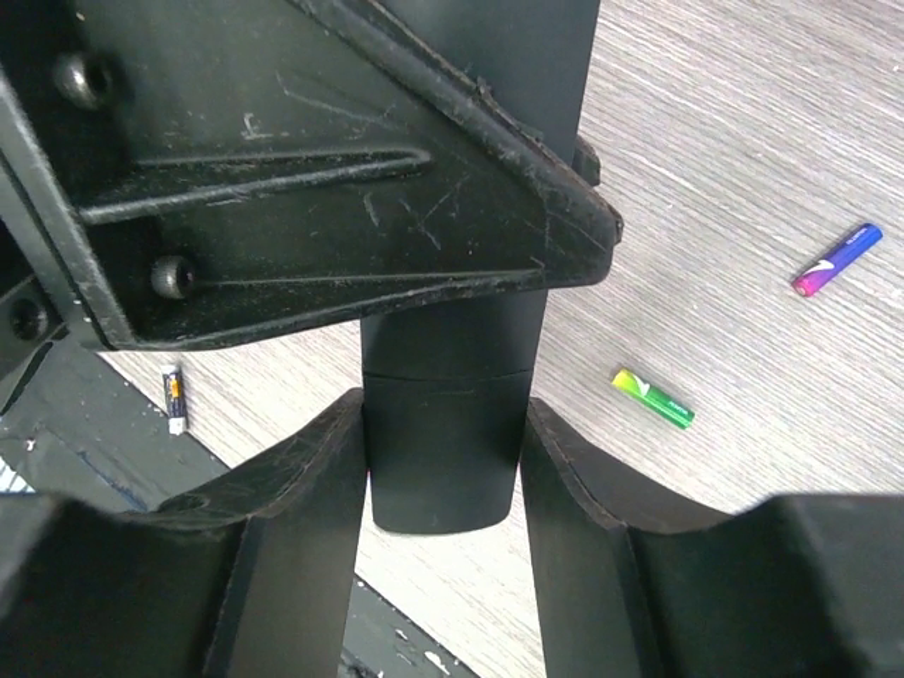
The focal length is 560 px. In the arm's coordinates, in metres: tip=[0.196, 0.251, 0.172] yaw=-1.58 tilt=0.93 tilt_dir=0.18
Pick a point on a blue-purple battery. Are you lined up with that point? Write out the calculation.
Blue-purple battery: pixel (836, 260)
Spot straight below the gripper: (443, 405)
Gap right in the image ~ 0.153 m
Gap up in the image ~ 0.060 m
Image right, in the arm's axes = (cos(yaw), sin(yaw)) = (cos(-1.58), sin(-1.58)) = (-0.009, -1.000)
Image up, in the arm's axes = (-sin(yaw), cos(yaw)) = (1.000, -0.009)
Move = gap right * image right + gap up * image up = 0.153 * (-0.009, -1.000) + 0.060 * (1.000, -0.009) = (0.059, -0.154) m
Target = tip + move = (0.196, 0.251) + (0.059, -0.154) = (0.255, 0.097) m
Length of the move = sqrt(0.059**2 + (-0.154)**2) = 0.165 m
Lined up (within 0.02 m)? 0.165 >= 0.02, so no
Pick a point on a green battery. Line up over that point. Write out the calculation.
Green battery: pixel (626, 380)
Spot straight below the gripper: (443, 405)
Gap right in the image ~ 0.057 m
Gap up in the image ~ 0.002 m
Image right, in the arm's axes = (cos(yaw), sin(yaw)) = (cos(-1.58), sin(-1.58)) = (-0.009, -1.000)
Image up, in the arm's axes = (-sin(yaw), cos(yaw)) = (1.000, -0.009)
Move = gap right * image right + gap up * image up = 0.057 * (-0.009, -1.000) + 0.002 * (1.000, -0.009) = (0.001, -0.057) m
Target = tip + move = (0.196, 0.251) + (0.001, -0.057) = (0.197, 0.194) m
Length of the move = sqrt(0.001**2 + (-0.057)**2) = 0.057 m
Lined up before the move (within 0.02 m)? 0.057 >= 0.02, so no
